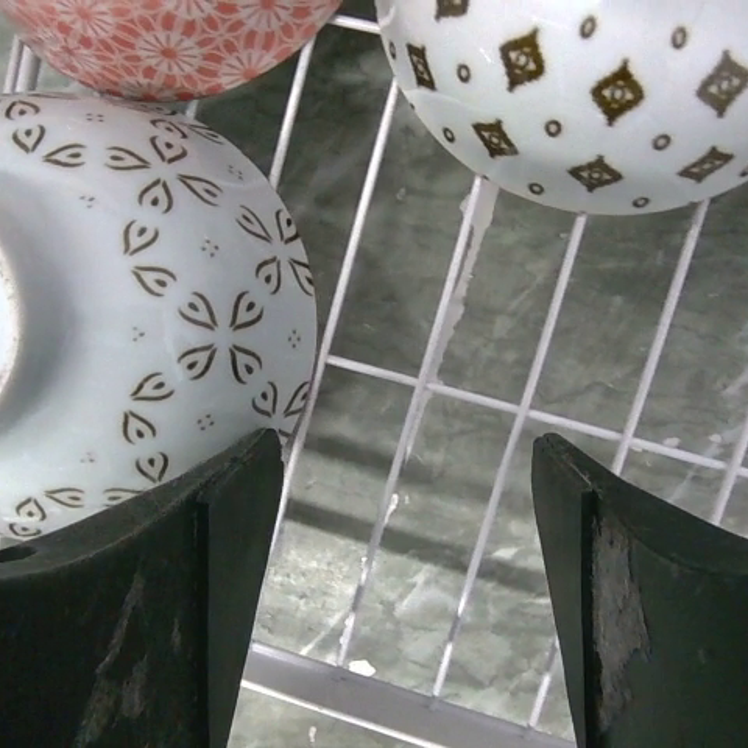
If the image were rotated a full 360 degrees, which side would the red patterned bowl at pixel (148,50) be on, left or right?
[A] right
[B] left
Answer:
[B] left
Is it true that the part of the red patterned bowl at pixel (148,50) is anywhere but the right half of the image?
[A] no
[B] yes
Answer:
[B] yes
